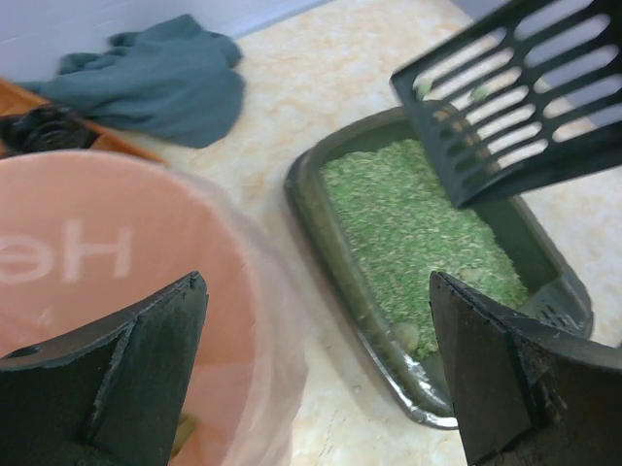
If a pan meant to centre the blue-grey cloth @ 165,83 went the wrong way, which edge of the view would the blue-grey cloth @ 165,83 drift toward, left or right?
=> left
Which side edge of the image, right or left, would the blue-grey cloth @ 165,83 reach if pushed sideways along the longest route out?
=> right
